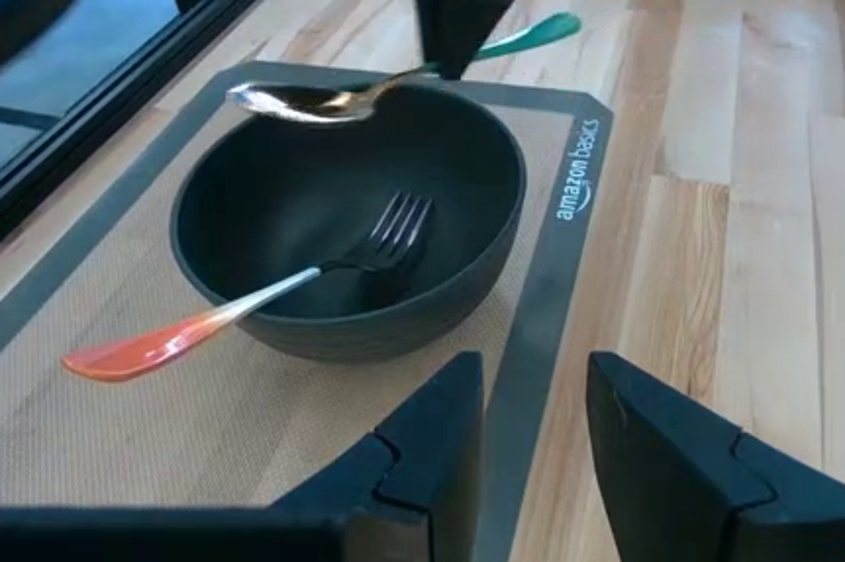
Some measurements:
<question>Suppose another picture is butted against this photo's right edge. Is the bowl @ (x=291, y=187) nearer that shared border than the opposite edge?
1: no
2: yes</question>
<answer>1: no</answer>
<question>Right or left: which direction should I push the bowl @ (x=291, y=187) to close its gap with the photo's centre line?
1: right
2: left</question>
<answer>1: right</answer>
